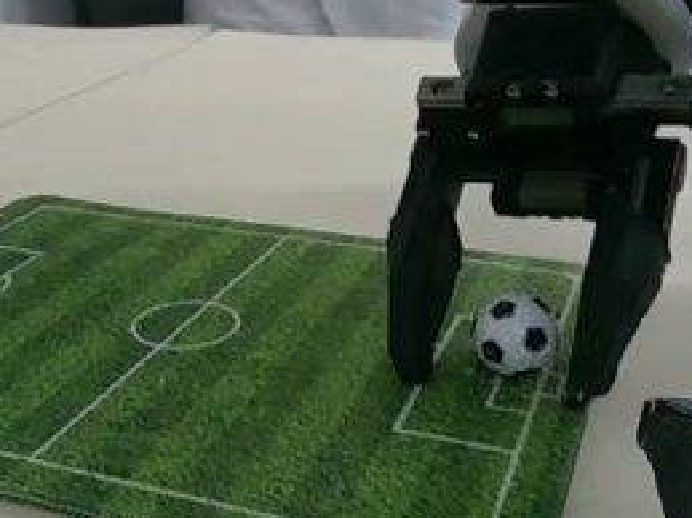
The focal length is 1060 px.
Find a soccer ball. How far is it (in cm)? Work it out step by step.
Position in the image: (519, 327)
Edge pixels: (516, 292), (516, 375)
Size in the image = 375 - 292 = 83 px
Real size ~ 2.2 cm
Depth = focal length * real size / size in the image = 1060 * 2.2 / 83 = 28.1 cm
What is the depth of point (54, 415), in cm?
26.9
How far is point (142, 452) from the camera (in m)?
0.249
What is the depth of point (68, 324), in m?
0.320
